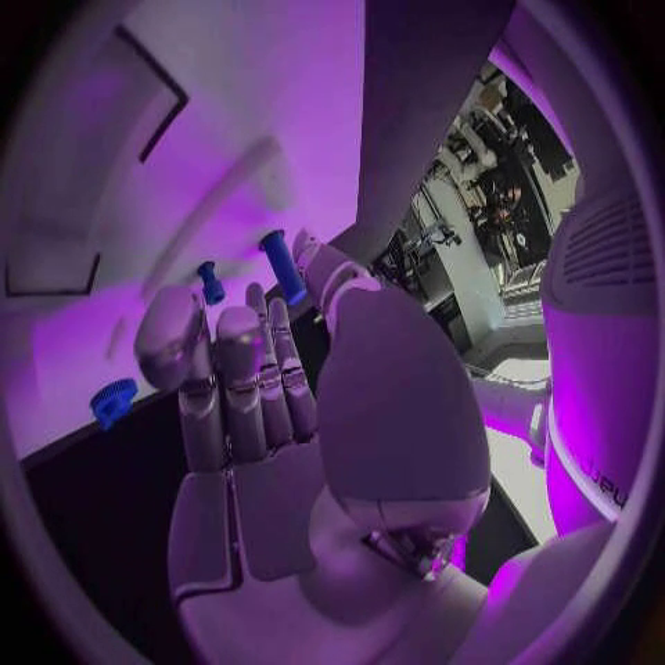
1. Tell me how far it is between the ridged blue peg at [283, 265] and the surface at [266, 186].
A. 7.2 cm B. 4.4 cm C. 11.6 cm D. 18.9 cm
B
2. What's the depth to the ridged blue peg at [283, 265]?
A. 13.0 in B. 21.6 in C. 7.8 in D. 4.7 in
D
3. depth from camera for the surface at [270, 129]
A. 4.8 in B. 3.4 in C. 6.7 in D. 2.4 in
D
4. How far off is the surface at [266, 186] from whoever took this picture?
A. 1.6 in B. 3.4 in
B
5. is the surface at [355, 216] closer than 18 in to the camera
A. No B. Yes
B
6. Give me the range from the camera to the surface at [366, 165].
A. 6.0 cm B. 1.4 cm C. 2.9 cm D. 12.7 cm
D
